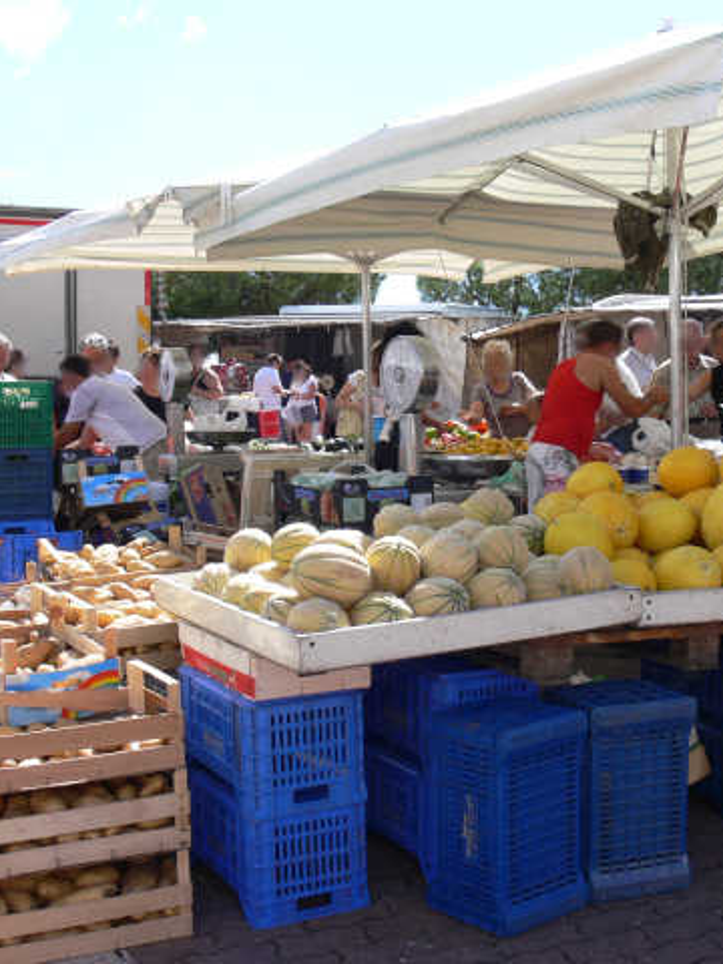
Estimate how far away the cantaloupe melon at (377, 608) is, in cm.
337.7
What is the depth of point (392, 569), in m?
3.596
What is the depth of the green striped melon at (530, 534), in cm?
411.7
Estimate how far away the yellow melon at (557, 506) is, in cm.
428.5
